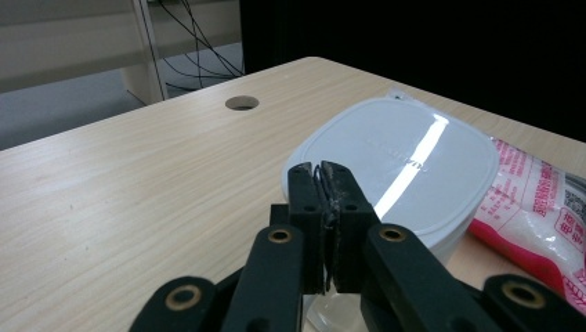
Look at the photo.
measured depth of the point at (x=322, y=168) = 118 millimeters.
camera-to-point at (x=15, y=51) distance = 1204 millimeters.
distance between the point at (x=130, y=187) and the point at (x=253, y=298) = 276 millimeters.
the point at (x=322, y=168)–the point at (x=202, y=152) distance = 246 millimeters.
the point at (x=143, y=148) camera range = 339 millimeters.
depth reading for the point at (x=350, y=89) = 495 millimeters.
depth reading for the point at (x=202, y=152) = 336 millimeters.
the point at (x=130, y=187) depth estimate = 286 millimeters.
